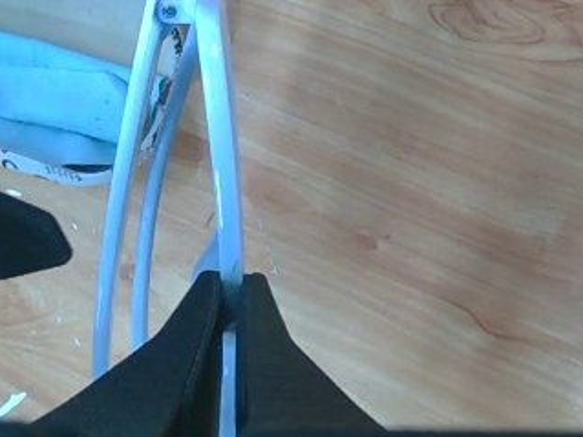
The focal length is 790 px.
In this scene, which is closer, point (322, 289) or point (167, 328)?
point (167, 328)

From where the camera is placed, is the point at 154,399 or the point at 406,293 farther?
the point at 406,293

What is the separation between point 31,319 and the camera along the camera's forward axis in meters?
0.380

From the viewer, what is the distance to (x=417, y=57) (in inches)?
12.63

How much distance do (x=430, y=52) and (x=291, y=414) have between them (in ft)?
0.849

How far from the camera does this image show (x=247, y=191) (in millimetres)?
345

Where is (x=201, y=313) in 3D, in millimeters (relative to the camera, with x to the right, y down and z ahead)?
(-13, 14, 118)

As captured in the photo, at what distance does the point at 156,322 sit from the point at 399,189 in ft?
0.413

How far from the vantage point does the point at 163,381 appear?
0.091 m

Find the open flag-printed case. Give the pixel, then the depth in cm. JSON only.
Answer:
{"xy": [17, 81], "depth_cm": 36.1}

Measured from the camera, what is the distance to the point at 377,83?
32.6cm

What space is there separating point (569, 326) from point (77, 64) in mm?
235

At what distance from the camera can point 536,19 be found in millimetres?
307

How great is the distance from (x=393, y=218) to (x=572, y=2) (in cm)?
10.9

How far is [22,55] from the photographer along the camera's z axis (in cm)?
36.0

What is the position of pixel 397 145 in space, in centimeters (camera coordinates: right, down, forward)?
(4.3, -3.0, 32.4)

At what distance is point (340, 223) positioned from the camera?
0.332 meters

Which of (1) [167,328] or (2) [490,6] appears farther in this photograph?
(2) [490,6]
